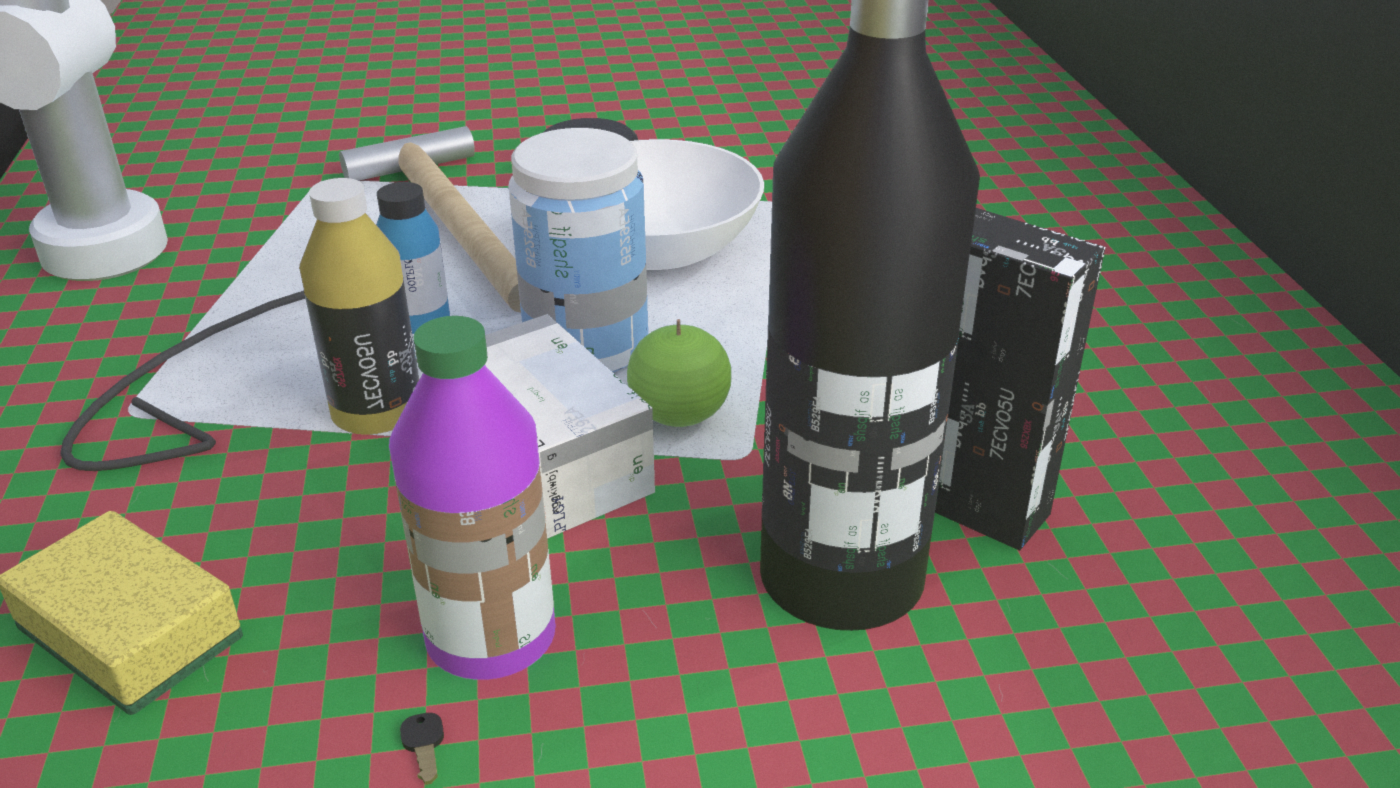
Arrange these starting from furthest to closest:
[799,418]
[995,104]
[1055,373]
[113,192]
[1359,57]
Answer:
[995,104], [113,192], [1359,57], [1055,373], [799,418]

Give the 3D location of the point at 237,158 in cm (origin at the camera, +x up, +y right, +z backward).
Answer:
(20.6, -40.5, -110.4)

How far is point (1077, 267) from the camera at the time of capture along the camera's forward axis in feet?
1.951

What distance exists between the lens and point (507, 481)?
0.552 meters

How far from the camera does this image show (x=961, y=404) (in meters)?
0.663

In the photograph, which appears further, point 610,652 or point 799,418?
point 610,652

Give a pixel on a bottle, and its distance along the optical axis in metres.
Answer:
[415, 250], 0.833 metres

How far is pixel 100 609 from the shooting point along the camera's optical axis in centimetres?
60.2

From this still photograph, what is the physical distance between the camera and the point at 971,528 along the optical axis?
699 mm

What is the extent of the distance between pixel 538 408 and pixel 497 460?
146mm

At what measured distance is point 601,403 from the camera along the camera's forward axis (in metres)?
0.694

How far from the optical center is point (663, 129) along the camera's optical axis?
3.782 ft

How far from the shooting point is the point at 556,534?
0.697 meters

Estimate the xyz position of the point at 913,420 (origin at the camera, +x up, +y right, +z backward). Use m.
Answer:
(-0.012, 0.096, -0.568)

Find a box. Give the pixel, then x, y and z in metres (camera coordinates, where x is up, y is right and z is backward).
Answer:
(1015, 375), at (0.009, 0.158, -0.633)

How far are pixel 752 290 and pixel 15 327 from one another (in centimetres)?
51.6

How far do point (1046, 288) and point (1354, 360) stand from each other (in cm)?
36.2

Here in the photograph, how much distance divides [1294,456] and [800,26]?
2.637ft

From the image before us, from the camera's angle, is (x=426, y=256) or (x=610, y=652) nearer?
(x=610, y=652)
